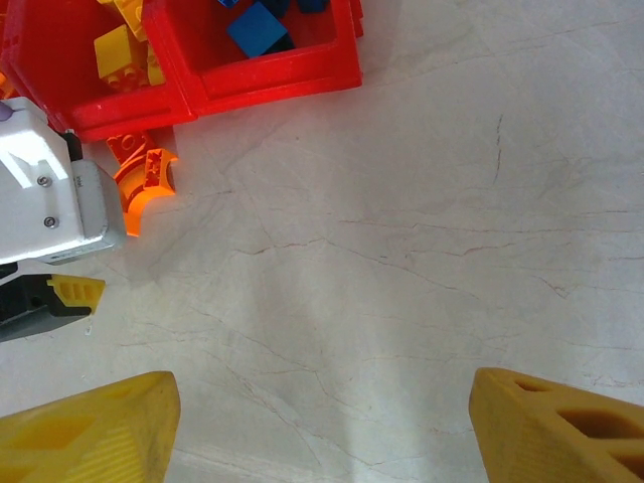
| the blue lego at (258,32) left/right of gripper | left |
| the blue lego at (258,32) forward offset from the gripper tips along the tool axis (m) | 0.238 |
